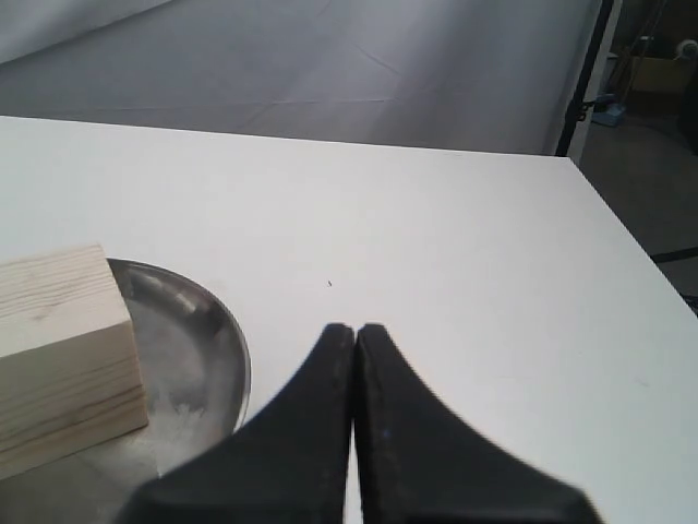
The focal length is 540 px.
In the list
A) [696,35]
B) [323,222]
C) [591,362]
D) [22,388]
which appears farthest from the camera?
[696,35]

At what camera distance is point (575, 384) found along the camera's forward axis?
36.1 centimetres

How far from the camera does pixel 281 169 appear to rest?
0.594 m

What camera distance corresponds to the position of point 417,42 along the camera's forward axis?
3.398 feet

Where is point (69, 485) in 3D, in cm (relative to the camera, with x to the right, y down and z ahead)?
(-14.2, 12.5, 27.7)

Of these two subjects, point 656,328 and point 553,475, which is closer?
point 553,475

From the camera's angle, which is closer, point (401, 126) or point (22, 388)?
point (22, 388)

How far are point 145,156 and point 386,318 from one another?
1.148ft

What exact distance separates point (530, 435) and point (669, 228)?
6.647 ft

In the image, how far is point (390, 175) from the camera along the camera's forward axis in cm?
60.4

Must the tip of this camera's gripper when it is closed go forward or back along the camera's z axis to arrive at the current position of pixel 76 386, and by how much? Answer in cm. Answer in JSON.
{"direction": "forward", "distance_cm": 15.8}

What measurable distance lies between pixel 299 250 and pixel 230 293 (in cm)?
7.9

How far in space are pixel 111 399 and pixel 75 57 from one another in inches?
37.54

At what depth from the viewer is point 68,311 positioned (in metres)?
0.276

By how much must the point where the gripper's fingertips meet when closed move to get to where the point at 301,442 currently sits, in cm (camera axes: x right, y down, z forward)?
(-0.7, -0.8, -5.1)

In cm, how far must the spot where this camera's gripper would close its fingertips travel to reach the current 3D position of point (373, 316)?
28.5

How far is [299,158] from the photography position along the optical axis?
62.2 cm

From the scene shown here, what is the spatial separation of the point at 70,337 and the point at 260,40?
882 millimetres

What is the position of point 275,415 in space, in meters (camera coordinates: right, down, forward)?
(-0.010, 0.025, 0.077)

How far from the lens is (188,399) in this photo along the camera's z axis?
0.325 meters

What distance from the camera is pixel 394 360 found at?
0.097 metres

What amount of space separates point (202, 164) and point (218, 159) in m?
0.021

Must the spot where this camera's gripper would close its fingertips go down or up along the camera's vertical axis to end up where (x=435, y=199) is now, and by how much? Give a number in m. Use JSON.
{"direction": "up", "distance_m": 0.076}

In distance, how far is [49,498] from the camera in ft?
0.888

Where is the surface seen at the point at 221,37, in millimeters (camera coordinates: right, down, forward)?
(-239, -383, 1028)

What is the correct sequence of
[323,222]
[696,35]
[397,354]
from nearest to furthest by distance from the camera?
[397,354], [323,222], [696,35]

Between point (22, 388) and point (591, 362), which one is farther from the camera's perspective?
point (591, 362)
